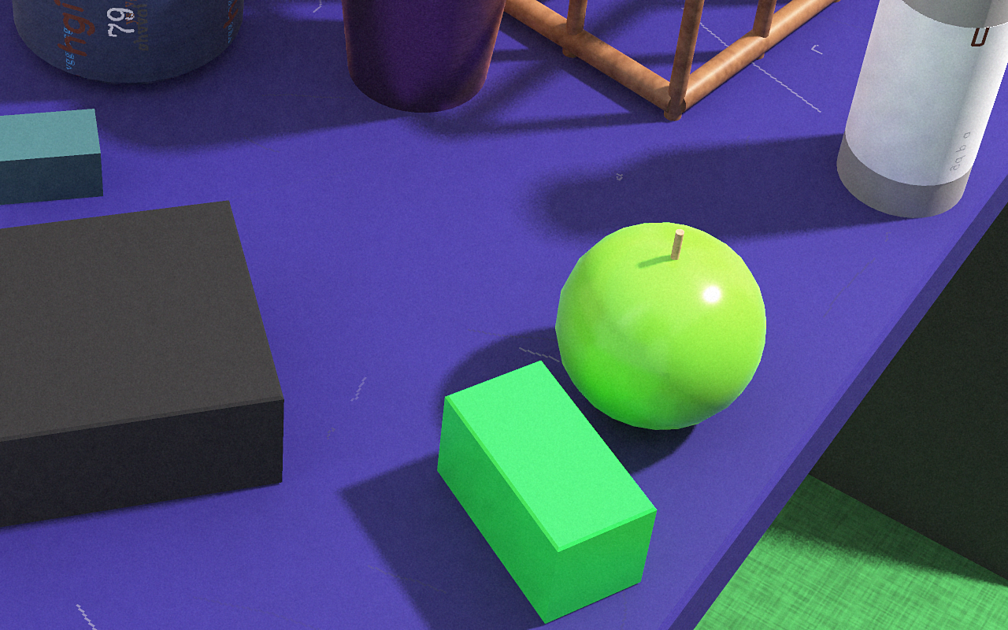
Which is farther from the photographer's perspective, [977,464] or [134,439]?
[977,464]

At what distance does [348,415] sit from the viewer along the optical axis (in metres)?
0.638

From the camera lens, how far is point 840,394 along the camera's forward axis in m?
0.664

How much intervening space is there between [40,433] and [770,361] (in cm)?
23.0

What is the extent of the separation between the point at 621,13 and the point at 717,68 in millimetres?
52

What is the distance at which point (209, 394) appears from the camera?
0.589 meters

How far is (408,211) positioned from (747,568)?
1.130 meters

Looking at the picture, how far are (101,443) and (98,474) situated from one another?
0.043 ft

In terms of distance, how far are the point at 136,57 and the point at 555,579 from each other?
0.252m

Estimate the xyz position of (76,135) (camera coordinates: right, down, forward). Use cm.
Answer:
(-13.7, -5.8, 68.5)

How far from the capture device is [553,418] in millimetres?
599

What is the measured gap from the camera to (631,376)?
24.02 inches

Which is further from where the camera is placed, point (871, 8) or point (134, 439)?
point (871, 8)

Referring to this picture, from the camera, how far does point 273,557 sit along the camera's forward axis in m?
0.599

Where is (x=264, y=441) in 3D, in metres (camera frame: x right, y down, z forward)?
(-0.068, 0.036, 0.602)

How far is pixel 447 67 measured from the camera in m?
0.721

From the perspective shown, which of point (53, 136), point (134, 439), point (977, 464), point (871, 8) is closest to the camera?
point (134, 439)

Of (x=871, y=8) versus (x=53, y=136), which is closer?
(x=53, y=136)

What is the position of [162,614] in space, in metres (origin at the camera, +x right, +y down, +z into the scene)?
(-0.093, 0.082, 0.583)

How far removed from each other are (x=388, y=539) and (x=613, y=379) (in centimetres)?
7.9

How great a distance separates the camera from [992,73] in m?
0.682

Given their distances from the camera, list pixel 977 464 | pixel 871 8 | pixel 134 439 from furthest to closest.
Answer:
1. pixel 977 464
2. pixel 871 8
3. pixel 134 439

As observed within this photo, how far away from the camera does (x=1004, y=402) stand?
5.504 ft
